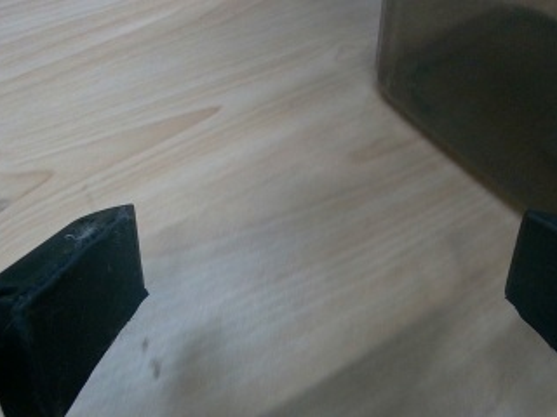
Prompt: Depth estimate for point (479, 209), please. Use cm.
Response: 13.8 cm

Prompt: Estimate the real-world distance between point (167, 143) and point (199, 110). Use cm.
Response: 2.2 cm

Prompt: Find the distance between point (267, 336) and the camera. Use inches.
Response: 4.6 in

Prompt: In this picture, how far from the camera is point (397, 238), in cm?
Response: 13.2 cm

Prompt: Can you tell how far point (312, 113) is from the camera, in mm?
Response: 165 mm

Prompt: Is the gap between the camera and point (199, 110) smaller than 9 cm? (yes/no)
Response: no

